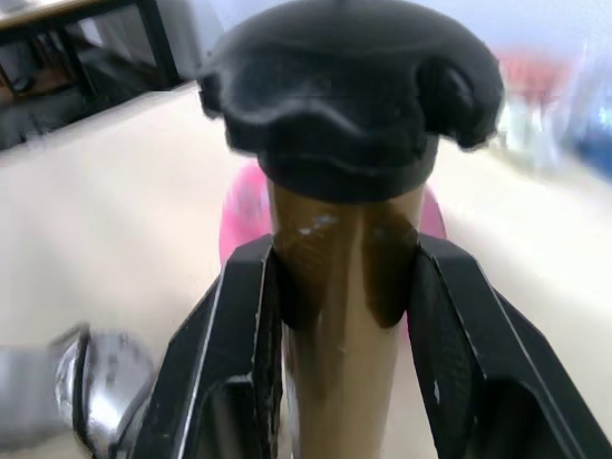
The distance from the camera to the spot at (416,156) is 64 millimeters.
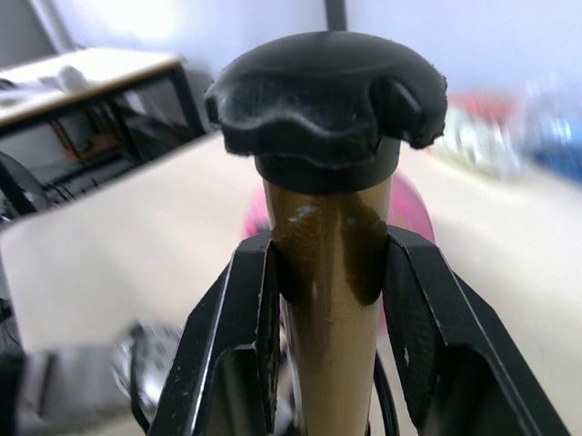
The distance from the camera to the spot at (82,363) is 256 millimeters.
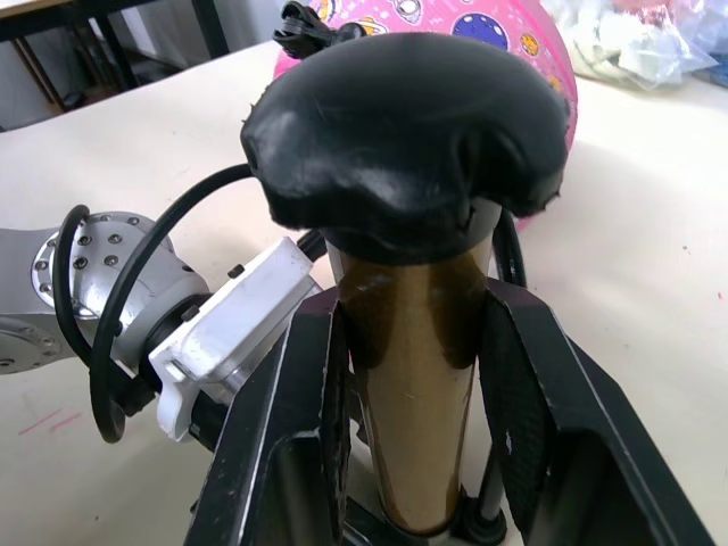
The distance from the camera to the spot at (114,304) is 155 millimeters.
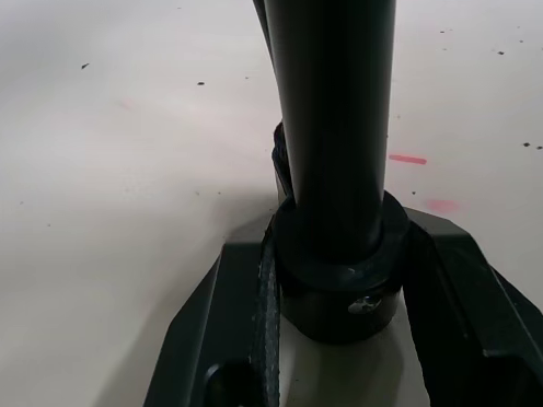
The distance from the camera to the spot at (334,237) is 74 millimeters.
